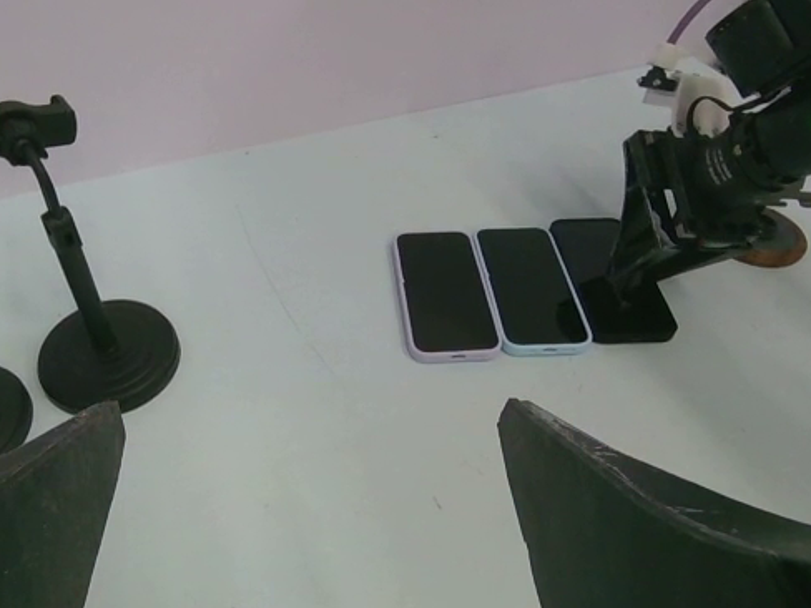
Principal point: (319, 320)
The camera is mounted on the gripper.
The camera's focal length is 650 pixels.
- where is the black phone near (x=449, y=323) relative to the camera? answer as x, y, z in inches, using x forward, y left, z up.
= 21.4, -4.3, -0.1
